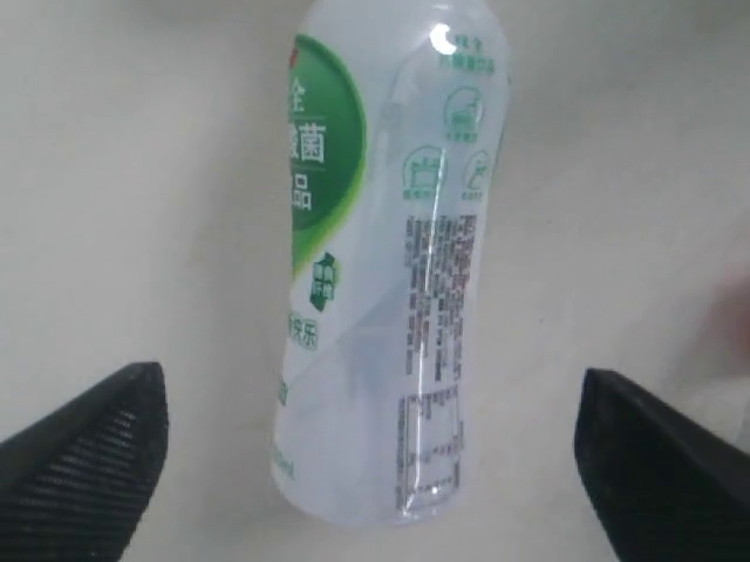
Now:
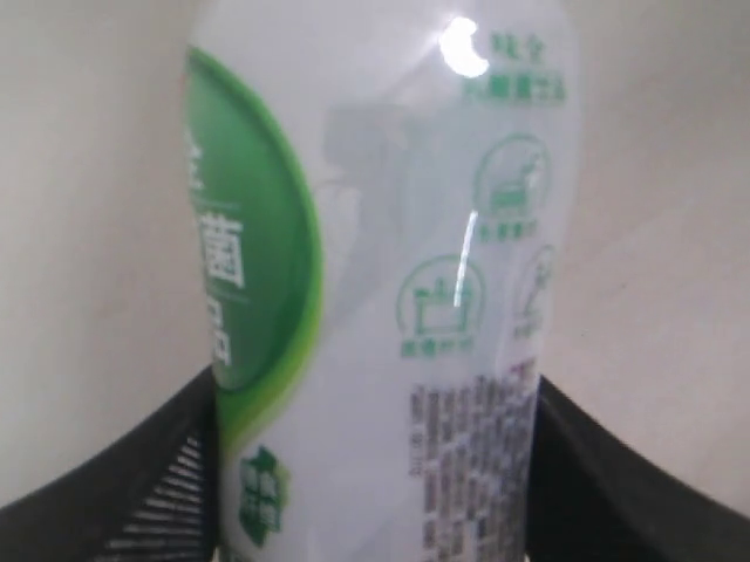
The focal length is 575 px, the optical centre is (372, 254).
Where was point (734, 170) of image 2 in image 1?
[617, 134]
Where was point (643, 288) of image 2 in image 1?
[564, 223]
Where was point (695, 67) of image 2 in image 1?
[583, 66]
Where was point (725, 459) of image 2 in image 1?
[638, 346]
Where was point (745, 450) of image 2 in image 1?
[651, 338]
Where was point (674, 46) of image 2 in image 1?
[567, 53]
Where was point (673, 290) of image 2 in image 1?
[585, 223]
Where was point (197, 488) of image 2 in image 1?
on the gripper
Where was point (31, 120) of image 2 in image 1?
[128, 133]
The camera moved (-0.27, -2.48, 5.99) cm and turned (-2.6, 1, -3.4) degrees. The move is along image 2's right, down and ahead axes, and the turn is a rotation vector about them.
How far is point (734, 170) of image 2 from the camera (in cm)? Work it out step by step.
Same point in image 1: (617, 134)
Lens distortion: small
Corrected for the turn = (617, 134) rotated by (2.6, -1, 3.4) degrees = (615, 122)
Parallax in x = 615 − 734 = -119 px
Pixels from centre = 615 − 372 = 243 px
Depth = (focal length × move right − pixels from centre × move ahead) / parallax = (575 × (-0.27) − 243 × 5.99) / (-119) = (-155.25 − 1455.57) / (-119) = -1610.82 / (-119) = 13.5 cm
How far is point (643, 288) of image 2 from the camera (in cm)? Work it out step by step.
Same point in image 1: (564, 223)
Lens distortion: small
Corrected for the turn = (564, 223) rotated by (2.6, -1, 3.4) degrees = (556, 208)
Parallax in x = 556 − 643 = -87 px
Pixels from centre = 556 − 372 = 184 px
Depth = (focal length × move right − pixels from centre × move ahead) / parallax = (575 × (-0.27) − 184 × 5.99) / (-87) = (-155.25 − 1102.16) / (-87) = -1257.41 / (-87) = 14.5 cm
